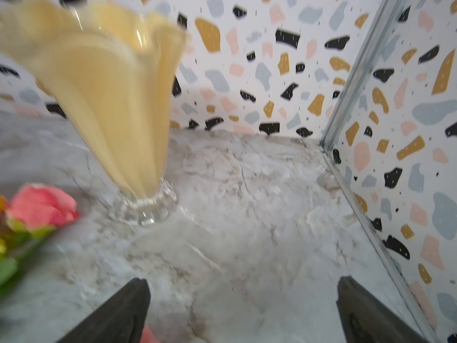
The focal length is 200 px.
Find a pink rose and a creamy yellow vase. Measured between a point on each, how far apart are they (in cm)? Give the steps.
Pink rose: pixel (41, 206), depth ≈ 24.2 cm
Creamy yellow vase: pixel (100, 53), depth ≈ 13.6 cm
Offset across the image ≈ 18.6 cm
Depth offset = 24.2 - 13.6 = 10.6 cm
Distance = √(offset across the image² + depth offset²) = √(18.6² + 10.6²) = 21.4 cm
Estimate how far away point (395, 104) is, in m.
0.38
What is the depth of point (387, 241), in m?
0.38
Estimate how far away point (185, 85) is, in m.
0.45
